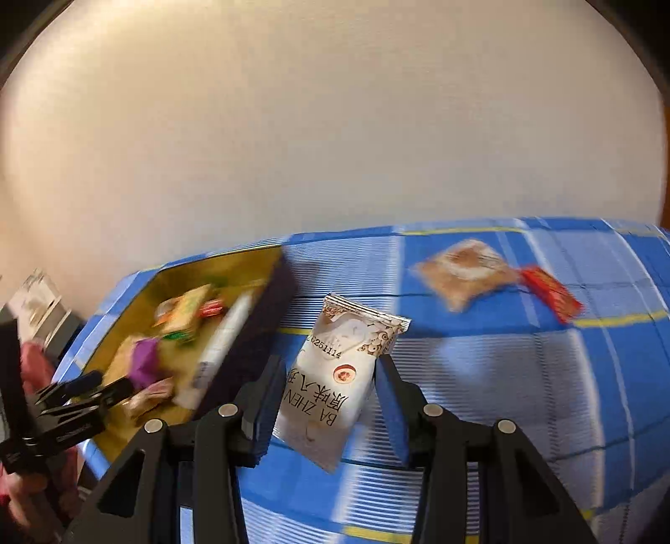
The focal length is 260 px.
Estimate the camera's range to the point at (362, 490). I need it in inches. 5.0 in, roughly.
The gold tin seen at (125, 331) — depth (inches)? About 11.9 in from the camera.
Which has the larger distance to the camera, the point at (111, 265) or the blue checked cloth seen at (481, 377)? It's the point at (111, 265).
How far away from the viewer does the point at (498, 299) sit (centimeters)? Approximately 20.6 cm.
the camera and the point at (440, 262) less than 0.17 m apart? No.
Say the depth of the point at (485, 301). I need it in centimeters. Roughly 21.0 cm.
